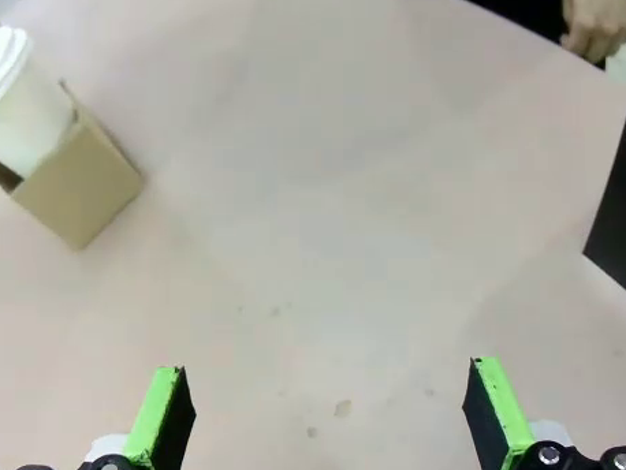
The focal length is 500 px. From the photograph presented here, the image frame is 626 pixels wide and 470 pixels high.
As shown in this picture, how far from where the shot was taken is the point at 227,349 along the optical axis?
1.043 ft

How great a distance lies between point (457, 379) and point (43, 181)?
318mm

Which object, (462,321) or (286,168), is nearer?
(462,321)

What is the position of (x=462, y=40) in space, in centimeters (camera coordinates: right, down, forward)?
(12.7, -16.5, 38.8)

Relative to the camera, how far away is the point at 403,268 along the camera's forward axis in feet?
1.016

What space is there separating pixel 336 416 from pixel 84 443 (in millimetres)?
188

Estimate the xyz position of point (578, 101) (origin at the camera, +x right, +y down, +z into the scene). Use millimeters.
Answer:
(200, -101, 329)

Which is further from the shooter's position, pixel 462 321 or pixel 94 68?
pixel 94 68

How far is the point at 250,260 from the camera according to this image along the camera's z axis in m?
0.344

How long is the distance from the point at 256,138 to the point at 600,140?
0.266 meters

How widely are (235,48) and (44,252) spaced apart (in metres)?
0.269

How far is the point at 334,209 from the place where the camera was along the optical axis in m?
0.345

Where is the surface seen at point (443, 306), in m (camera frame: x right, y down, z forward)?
(0.078, 0.043, 0.290)

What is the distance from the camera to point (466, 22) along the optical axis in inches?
15.65

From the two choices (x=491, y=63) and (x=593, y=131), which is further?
(x=491, y=63)

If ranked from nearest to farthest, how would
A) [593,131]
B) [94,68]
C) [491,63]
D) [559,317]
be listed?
[559,317]
[593,131]
[491,63]
[94,68]

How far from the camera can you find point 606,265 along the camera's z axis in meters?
0.262

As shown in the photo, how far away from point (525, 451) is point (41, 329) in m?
0.393

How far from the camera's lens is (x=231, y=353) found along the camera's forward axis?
0.316 meters

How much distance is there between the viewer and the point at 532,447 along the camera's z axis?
3.65 inches

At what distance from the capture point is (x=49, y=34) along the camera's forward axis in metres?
0.641

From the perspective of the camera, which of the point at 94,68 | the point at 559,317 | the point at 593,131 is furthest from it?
the point at 94,68

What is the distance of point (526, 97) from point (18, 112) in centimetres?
36.7
